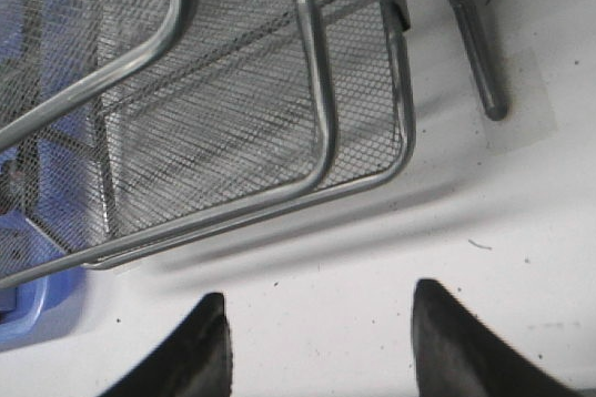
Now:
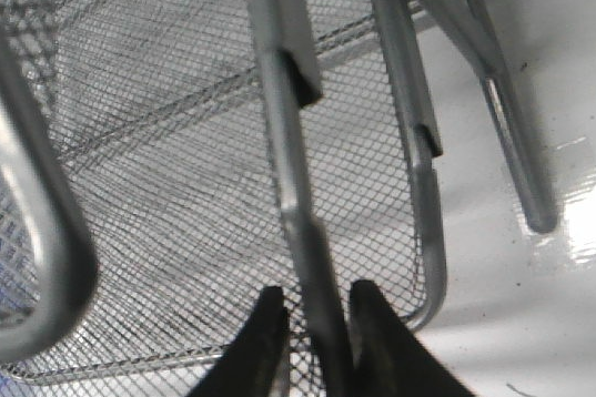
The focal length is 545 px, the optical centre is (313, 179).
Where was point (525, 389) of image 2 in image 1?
[482, 243]
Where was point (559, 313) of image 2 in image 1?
[508, 181]
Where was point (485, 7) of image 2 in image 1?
out of view
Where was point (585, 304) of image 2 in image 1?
[527, 172]
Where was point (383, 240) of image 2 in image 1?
[378, 144]
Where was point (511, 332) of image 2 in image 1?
[472, 200]
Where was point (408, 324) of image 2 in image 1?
[388, 171]
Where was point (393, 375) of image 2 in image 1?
on the gripper
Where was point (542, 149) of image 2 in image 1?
[499, 61]
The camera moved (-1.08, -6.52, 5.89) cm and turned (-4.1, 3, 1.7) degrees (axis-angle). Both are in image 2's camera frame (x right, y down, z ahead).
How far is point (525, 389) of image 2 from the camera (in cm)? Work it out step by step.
Same point in image 1: (482, 243)
Lens distortion: small
Without the rotation = (482, 243) rotated by (4.1, -3, -1.7) degrees = (452, 199)
Disparity in y = 199 - 389 = -190 px
Pixels from centre = 199 - 179 = 20 px
Depth = (focal length · move down - pixels from centre · move ahead) / disparity = (545 · (-6.52) - 20 · 5.89) / (-190) = (-3553.4 - 117.8) / (-190) = -3671.2 / (-190) = 19.3 cm
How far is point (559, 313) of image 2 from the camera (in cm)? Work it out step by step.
Same point in image 1: (508, 181)
Lens distortion: small
Without the rotation = (508, 181) rotated by (4.1, -3, -1.7) degrees = (476, 137)
Disparity in y = 137 - 313 = -176 px
Pixels from centre = 137 - 179 = -42 px
Depth = (focal length · move down - pixels from centre · move ahead) / disparity = (545 · (-6.52) - (-42) · 5.89) / (-176) = (-3553.4 - (-247.38)) / (-176) = -3306.02 / (-176) = 18.8 cm
